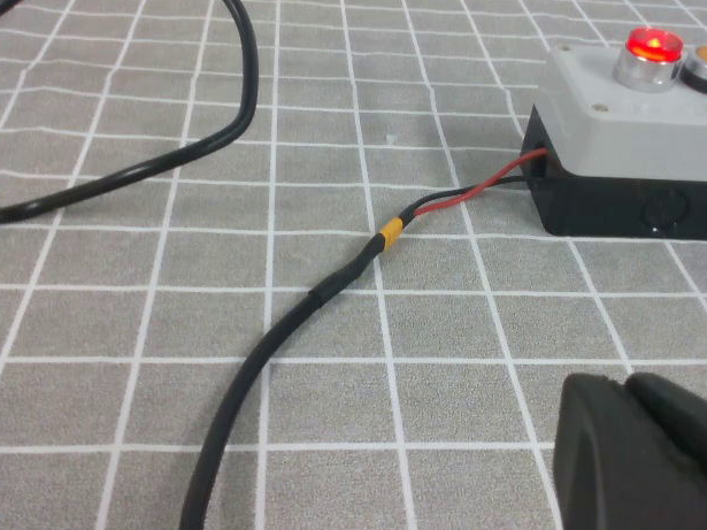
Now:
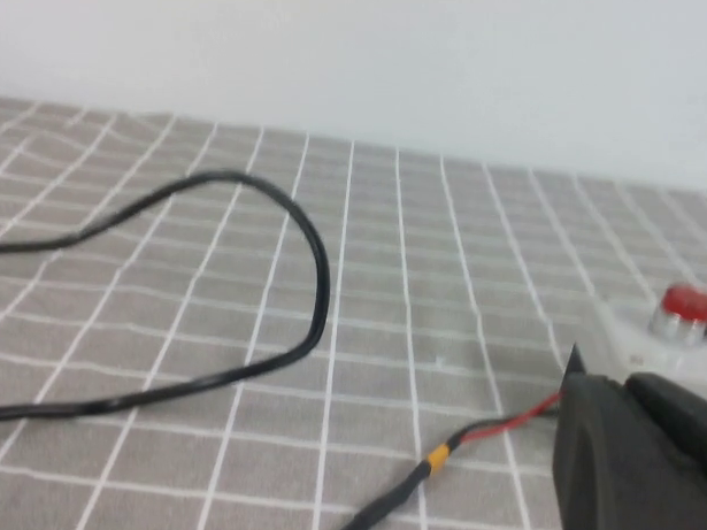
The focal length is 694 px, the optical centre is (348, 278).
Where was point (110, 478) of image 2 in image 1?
[41, 281]
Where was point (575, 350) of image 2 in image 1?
[534, 112]
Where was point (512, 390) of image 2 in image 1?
[468, 161]
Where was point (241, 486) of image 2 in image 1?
[186, 277]
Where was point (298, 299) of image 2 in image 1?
[231, 86]
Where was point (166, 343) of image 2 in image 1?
[86, 142]
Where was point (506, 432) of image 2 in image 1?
[463, 203]
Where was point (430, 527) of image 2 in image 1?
[387, 296]
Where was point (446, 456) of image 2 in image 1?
[401, 230]
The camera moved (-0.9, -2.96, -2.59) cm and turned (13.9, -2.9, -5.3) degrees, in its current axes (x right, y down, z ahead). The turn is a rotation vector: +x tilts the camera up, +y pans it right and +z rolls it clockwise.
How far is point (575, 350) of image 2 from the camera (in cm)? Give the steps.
In image 1: (534, 112)
Lens distortion: small
Corrected for the turn = (534, 112) rotated by (-13.9, 2.9, 5.3) degrees = (574, 301)
Disparity in y = 301 - 350 = -49 px
Pixels from centre = 301 - 278 = 23 px
Depth = (focal length * move down - pixels from centre * move ahead) / disparity = (694 * (-2.96) - 23 * (-2.59)) / (-49) = (-2054.24 - (-59.57)) / (-49) = -1994.67 / (-49) = 40.7 cm
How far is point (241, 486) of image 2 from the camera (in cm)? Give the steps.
In image 1: (186, 277)
Lens distortion: small
Corrected for the turn = (186, 277) rotated by (-13.9, 2.9, 5.3) degrees = (212, 434)
Disparity in y = 434 - 486 = -52 px
Pixels from centre = 434 - 278 = 156 px
Depth = (focal length * move down - pixels from centre * move ahead) / disparity = (694 * (-2.96) - 156 * (-2.59)) / (-52) = (-2054.24 - (-404.04)) / (-52) = -1650.2 / (-52) = 31.7 cm
